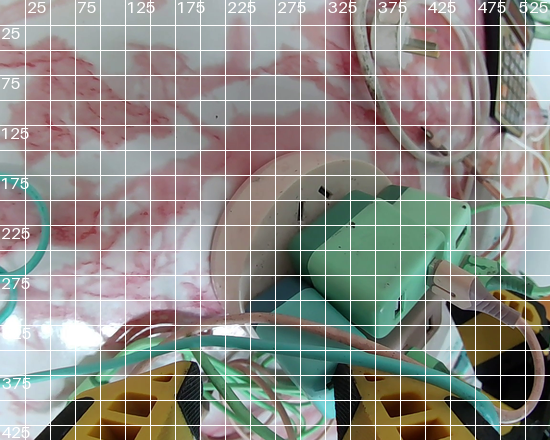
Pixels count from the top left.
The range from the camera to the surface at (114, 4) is 8.9 cm.
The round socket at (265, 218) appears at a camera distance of 11.8 cm.
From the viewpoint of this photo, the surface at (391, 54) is 14.6 cm away.
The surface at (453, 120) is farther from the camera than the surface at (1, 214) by 14.1 cm.
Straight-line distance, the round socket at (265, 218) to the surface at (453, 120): 20.5 cm.
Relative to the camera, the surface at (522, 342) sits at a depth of 13.0 cm.
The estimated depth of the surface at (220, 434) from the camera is 17.9 cm.
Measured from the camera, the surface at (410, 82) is 18.5 cm away.
